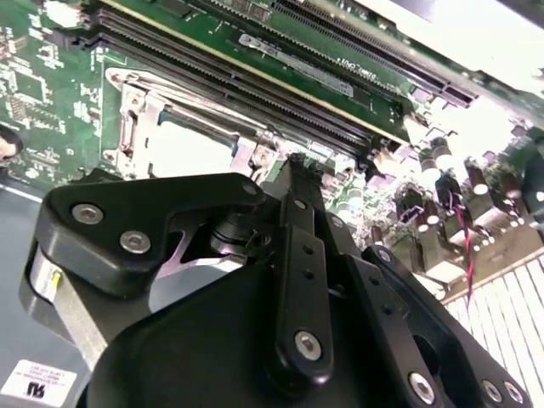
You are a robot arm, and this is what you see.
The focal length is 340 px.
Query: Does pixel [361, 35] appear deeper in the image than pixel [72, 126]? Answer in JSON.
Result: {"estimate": false}
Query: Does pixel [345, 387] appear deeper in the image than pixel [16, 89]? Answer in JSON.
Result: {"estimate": false}
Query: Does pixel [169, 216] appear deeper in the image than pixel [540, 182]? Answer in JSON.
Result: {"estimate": false}
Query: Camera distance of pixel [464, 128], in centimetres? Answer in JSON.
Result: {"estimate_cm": 15.4}
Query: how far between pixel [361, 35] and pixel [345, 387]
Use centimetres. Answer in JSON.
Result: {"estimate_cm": 11.5}
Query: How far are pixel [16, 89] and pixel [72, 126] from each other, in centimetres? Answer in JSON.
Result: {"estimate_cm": 3.1}
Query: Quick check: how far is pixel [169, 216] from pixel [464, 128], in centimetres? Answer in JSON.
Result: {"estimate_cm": 13.9}
